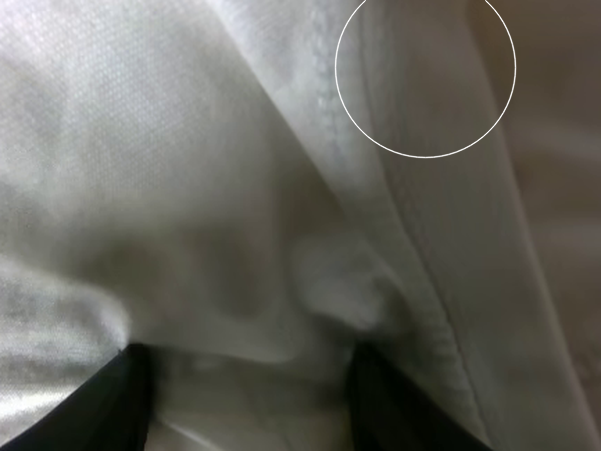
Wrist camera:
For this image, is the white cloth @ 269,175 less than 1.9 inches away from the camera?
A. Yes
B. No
B
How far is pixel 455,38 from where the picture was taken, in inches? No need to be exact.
3 inches
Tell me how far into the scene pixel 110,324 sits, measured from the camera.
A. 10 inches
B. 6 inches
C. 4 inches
C
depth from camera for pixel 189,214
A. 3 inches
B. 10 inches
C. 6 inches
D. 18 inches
A
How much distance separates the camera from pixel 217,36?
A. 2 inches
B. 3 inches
B
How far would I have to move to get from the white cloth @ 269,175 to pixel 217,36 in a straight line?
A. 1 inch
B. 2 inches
A
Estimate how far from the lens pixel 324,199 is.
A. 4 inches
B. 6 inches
A
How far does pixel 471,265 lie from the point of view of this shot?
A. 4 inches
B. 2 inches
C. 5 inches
A
